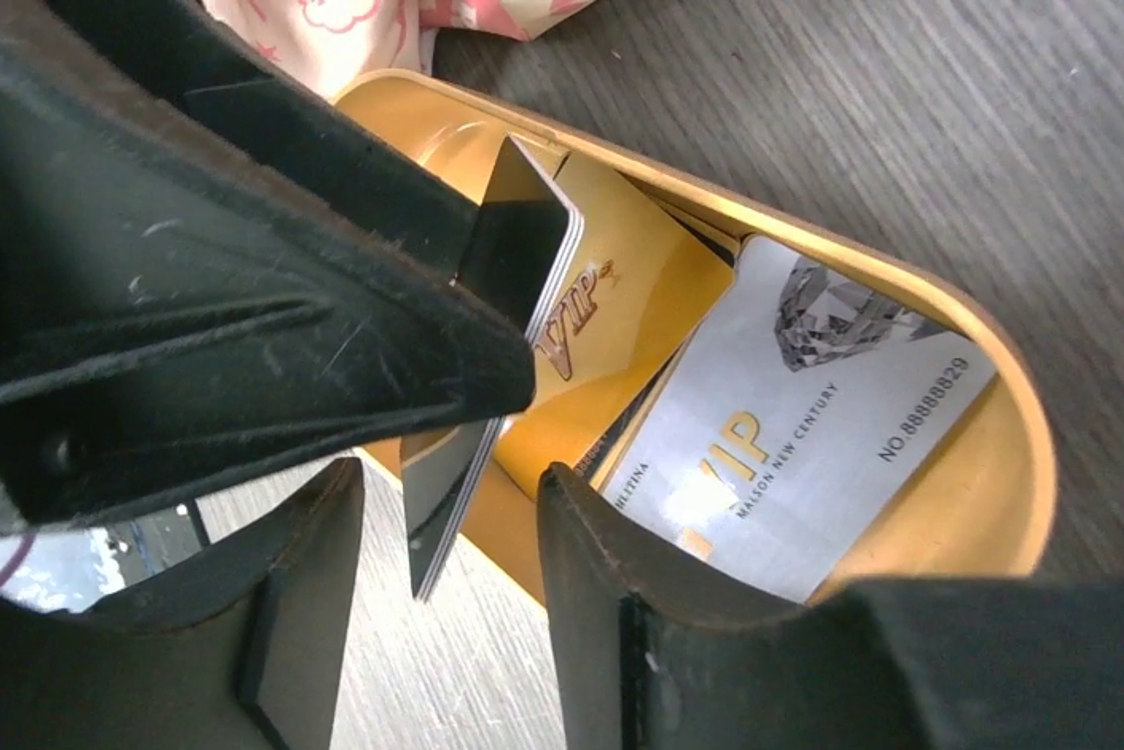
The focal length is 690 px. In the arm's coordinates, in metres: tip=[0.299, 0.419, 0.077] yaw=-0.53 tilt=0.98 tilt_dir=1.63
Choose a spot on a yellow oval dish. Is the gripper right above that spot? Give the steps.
Yellow oval dish: pixel (962, 526)
Where the gripper would land: (445, 474)
Offset right in the picture ≈ 0.089 m
Offset up in the picture ≈ -0.007 m
Picture right, in the arm's axes = (cos(yaw), sin(yaw)) = (cos(-0.53), sin(-0.53)) = (0.863, -0.506)
Picture up, in the arm's axes = (-sin(yaw), cos(yaw)) = (0.506, 0.863)
Move = offset right × picture right + offset up × picture up = 0.089 × (0.863, -0.506) + (-0.007) × (0.506, 0.863) = (0.073, -0.051) m
Goal = tip + move = (0.299, 0.419) + (0.073, -0.051) = (0.372, 0.368) m
Distance to move = √(0.073² + (-0.051)²) = 0.089 m
Lined up (within 0.02 m)? 0.089 ≥ 0.02, so no
